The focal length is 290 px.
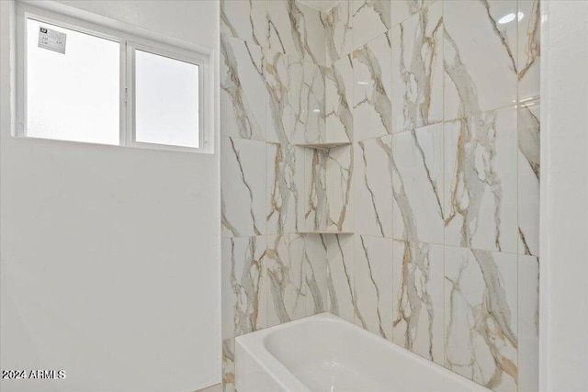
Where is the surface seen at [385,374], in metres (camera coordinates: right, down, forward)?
(0.50, 0.97, 1.58)

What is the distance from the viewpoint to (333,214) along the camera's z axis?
6.75 ft

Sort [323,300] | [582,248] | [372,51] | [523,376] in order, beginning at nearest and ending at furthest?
[582,248] → [523,376] → [372,51] → [323,300]

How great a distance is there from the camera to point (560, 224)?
68 centimetres

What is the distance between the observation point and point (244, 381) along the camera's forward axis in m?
1.55

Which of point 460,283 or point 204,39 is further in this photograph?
point 204,39

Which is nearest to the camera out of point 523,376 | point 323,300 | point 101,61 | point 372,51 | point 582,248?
point 582,248

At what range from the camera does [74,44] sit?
54.9 inches

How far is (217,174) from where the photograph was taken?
1.67 metres

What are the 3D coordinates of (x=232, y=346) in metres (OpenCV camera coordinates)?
(-0.36, 0.88, 1.68)

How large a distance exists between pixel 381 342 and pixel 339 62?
181 cm

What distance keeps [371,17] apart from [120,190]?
1.73 meters

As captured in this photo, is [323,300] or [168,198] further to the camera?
[323,300]

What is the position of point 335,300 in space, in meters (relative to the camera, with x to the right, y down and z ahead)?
(0.29, 0.74, 2.04)

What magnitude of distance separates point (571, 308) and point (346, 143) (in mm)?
1414

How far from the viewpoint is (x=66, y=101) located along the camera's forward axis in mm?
1373

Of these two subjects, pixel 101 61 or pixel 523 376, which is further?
pixel 101 61

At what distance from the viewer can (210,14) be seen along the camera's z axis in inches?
65.7

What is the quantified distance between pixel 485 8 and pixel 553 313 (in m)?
1.22

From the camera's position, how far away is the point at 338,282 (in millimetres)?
2014

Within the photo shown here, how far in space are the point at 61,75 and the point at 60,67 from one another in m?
0.04

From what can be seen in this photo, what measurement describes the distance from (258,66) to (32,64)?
1111 mm

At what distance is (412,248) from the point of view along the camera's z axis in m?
1.53
